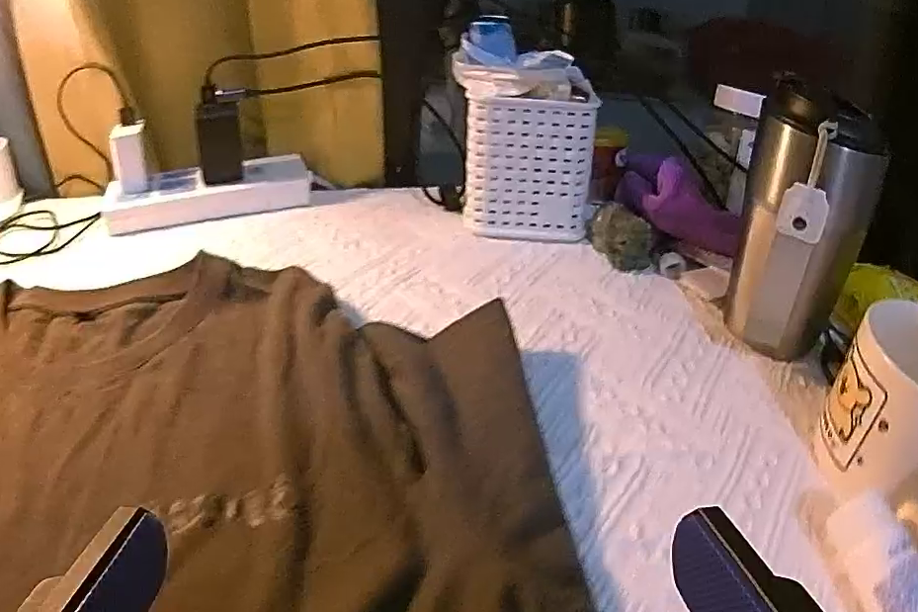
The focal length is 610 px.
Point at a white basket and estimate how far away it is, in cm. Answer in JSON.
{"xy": [526, 178], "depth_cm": 44.7}
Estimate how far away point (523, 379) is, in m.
0.31
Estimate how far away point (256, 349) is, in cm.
34.6
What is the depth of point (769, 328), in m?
0.33
